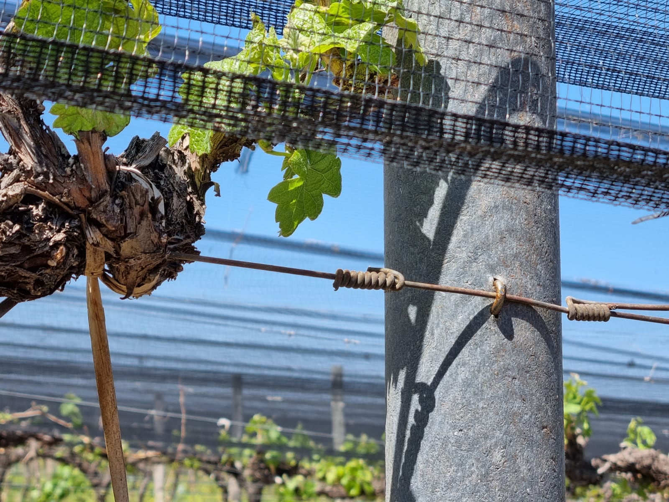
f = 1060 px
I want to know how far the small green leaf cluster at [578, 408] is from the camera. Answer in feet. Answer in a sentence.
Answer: The picture puts the small green leaf cluster at [578, 408] at a depth of 8.6 ft.
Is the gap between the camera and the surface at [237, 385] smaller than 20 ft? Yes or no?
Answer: Yes.
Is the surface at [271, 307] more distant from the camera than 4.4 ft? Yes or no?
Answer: Yes.
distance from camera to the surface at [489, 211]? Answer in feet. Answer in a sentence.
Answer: From the lens, the surface at [489, 211] is about 4.0 ft away.
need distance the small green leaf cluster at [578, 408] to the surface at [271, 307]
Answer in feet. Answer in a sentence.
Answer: The segment joining the small green leaf cluster at [578, 408] and the surface at [271, 307] has a length of 2.6 ft.
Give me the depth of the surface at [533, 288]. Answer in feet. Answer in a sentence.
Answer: From the viewpoint of this photo, the surface at [533, 288] is 4.0 ft away.
